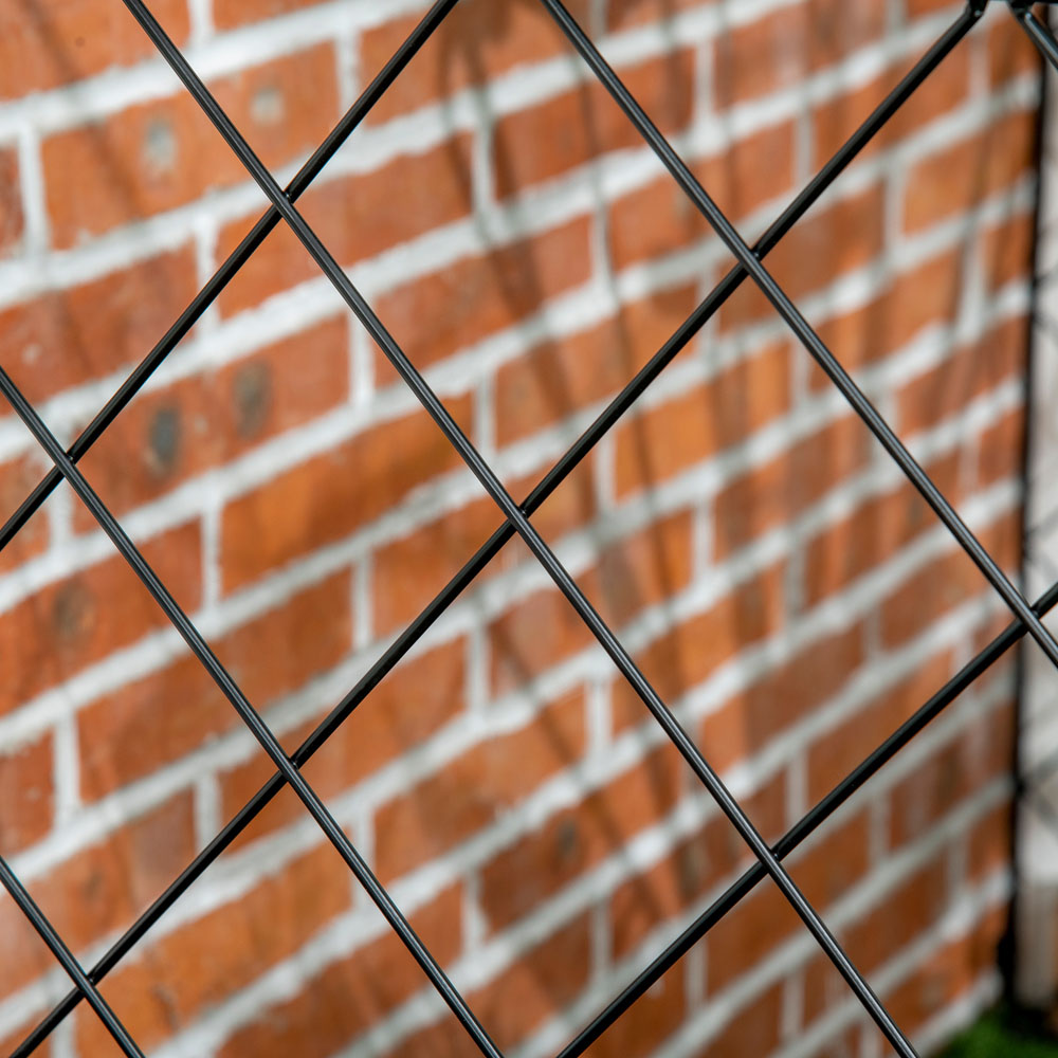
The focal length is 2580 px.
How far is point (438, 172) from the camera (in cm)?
169.5
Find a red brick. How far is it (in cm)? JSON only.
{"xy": [181, 135], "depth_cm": 153.7}
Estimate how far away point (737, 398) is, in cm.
199.0
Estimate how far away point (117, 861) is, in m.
1.61
